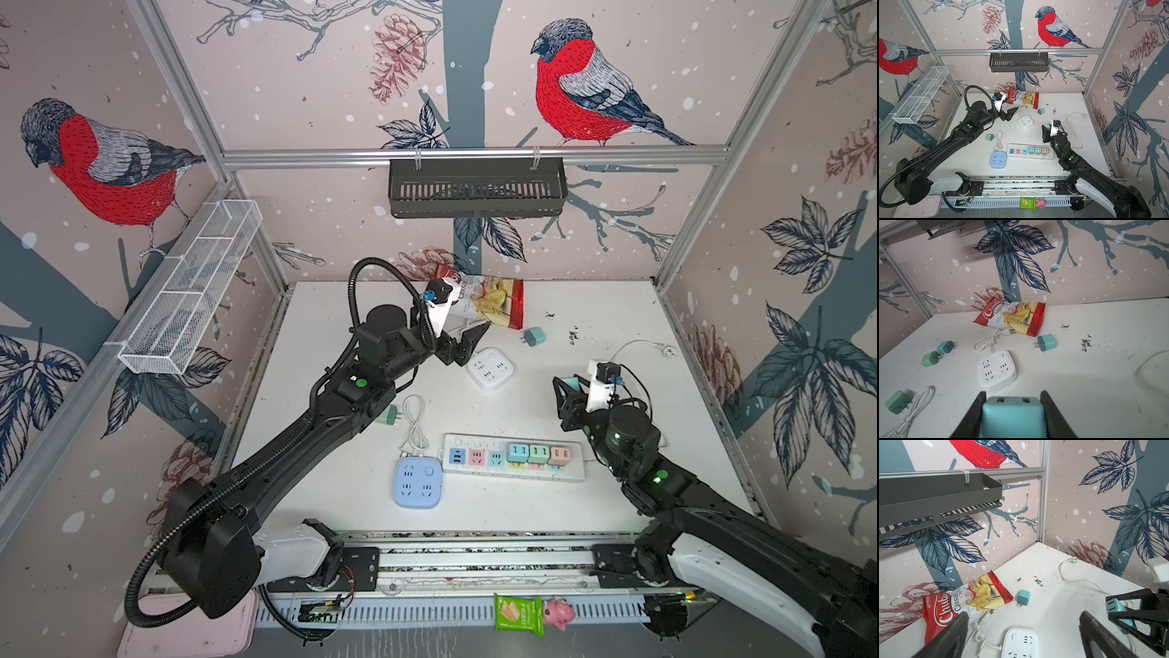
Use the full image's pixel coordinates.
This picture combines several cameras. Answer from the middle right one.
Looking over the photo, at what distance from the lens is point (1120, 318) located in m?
0.429

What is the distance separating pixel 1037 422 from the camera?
0.074 meters

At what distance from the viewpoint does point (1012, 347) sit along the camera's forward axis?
41.0cm

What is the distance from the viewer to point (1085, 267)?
0.486 m

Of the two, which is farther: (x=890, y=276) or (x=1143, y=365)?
(x=890, y=276)

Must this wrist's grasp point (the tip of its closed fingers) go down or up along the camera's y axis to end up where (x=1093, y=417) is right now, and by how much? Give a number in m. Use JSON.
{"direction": "down", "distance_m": 0.106}

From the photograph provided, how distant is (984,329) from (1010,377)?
0.917 feet

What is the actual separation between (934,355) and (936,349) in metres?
0.076

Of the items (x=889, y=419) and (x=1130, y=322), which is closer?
(x=889, y=419)

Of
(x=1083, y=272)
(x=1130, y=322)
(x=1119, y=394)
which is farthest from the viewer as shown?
(x=1083, y=272)

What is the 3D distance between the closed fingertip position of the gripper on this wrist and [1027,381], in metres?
0.230

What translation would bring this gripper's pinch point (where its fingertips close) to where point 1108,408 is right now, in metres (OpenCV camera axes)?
(0.169, 0.092, 0.156)

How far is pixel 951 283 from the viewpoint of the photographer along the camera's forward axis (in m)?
0.623

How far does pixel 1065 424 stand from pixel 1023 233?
544mm

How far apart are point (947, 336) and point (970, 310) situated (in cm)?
22.3

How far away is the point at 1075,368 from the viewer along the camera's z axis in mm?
321

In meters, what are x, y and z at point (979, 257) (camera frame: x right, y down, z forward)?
(-0.202, -0.299, 0.528)

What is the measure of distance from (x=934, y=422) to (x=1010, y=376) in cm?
20.1

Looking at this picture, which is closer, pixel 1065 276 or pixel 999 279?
pixel 1065 276

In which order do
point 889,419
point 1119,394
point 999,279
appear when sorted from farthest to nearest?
point 999,279, point 889,419, point 1119,394

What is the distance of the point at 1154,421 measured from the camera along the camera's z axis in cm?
22.8

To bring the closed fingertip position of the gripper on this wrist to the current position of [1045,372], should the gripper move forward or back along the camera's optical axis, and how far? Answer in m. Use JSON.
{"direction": "forward", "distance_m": 0.229}

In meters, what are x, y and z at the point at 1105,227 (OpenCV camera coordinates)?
(0.259, -0.304, 0.411)

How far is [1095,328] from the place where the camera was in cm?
41.3

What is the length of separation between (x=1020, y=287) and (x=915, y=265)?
0.569m

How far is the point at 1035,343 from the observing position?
39.9 cm

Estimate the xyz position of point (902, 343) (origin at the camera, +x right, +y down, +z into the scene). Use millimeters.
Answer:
(-606, 66, 555)
